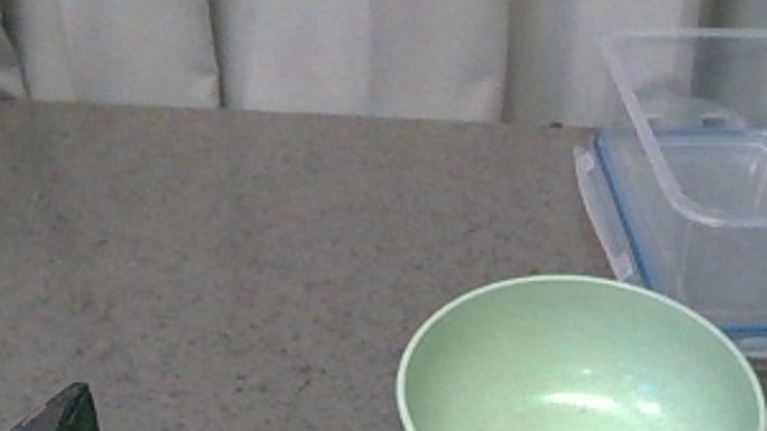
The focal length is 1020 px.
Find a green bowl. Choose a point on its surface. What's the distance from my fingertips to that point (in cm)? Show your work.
Where the fingertips would meet: at (493, 409), depth ≈ 10.0 cm
Green bowl: at (584, 422), depth ≈ 42.8 cm
Ahead = object depth - fingertip depth = 42.8 - 10.0 = 32.8 cm
Right of the fingertips ≈ 6.4 cm
Down from the fingertips ≈ 7.9 cm
Distance = √(ahead² + right² + down²) = √(32.8² + 6.4² + 7.9²) = 34.3 cm
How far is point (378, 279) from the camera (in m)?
0.535
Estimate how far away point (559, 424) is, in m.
0.427
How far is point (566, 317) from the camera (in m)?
0.433
